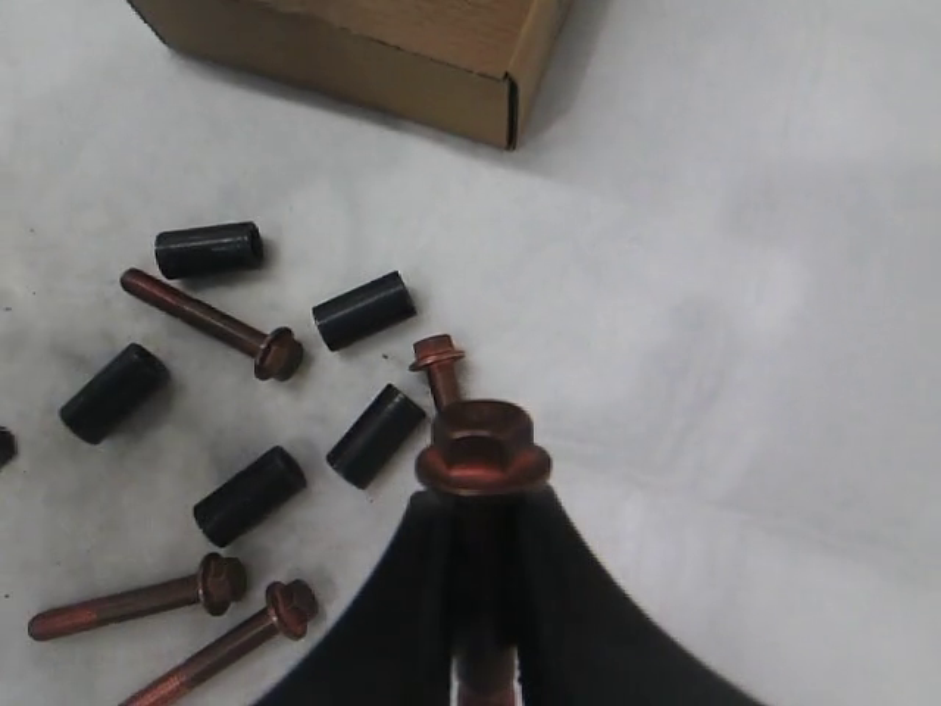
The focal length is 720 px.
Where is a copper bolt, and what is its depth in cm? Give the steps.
Pixel: (435, 353)
Edges: (428, 377), (464, 353)
Size in the image = √((464 - 428)² + (377 - 353)²) = 43 px
True size ≈ 1.5 cm
Depth = focal length · true size / size in the image = 720 · 1.5 / 43 = 25.1 cm
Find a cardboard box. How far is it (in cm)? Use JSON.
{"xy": [449, 65], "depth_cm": 22.9}
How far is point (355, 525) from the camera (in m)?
0.244
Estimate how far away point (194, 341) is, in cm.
25.7
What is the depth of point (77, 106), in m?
0.274
